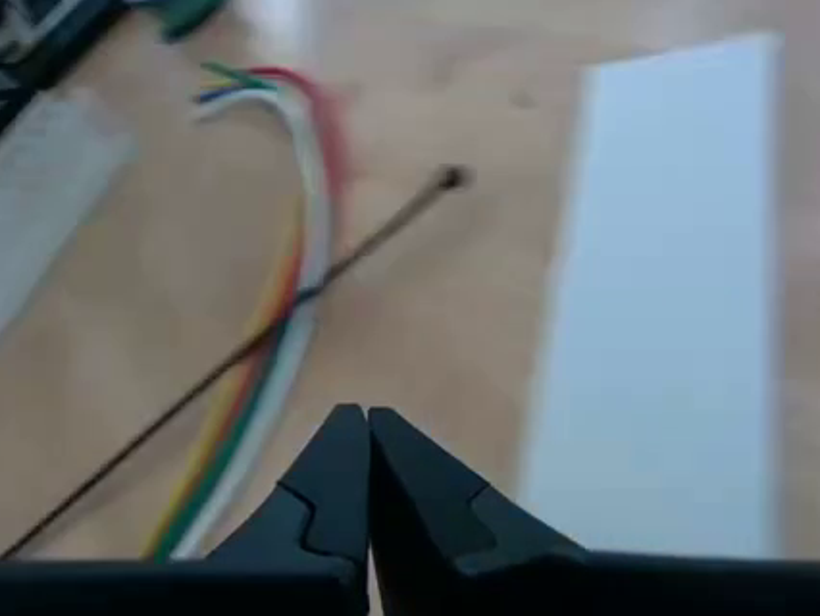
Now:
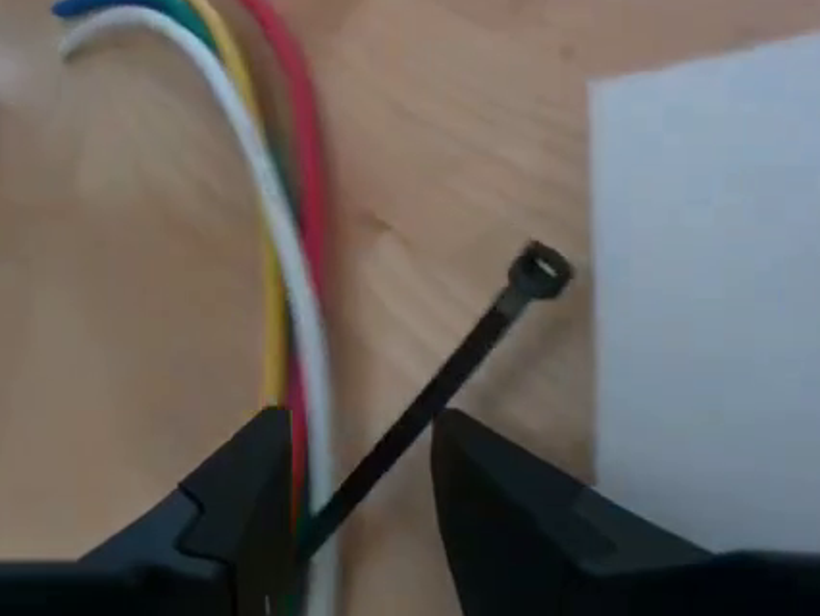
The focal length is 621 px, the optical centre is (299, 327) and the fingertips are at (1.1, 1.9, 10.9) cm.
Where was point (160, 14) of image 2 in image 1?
[267, 92]
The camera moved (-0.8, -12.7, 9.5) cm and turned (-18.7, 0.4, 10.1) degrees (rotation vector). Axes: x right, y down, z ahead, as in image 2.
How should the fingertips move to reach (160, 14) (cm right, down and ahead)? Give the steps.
Same point in image 1: (267, 92)
Lens distortion: small
Without the rotation = (267, 92) rotated by (18.7, -0.4, -10.1) degrees = (186, -170)
Disparity in y = -170 − 14 = -184 px
Pixels from centre = -170 − 327 = -497 px
Depth = (focal length × move down − pixels from centre × move ahead) / disparity = (621 × (-12.7) − (-497) × 9.5) / (-184) = (-7886.7 − (-4721.5)) / (-184) = -3165.2 / (-184) = 17.2 cm
Right of the camera = (x − centre x) × depth / focal length = (160 − 299) × 17.2 / 621 = -3.8 cm
Down from the camera = (y − centre y) × depth / focal length = (14 − 327) × 17.2 / 621 = -8.7 cm
From the fingertips = (right, down, depth) − fingertips = (-3.8, -8.7, 17.2) − (1.1, 1.9, 10.9) = (-4.9, -10.6, 6.3) cm
Would the fingertips close on that exact spot? no
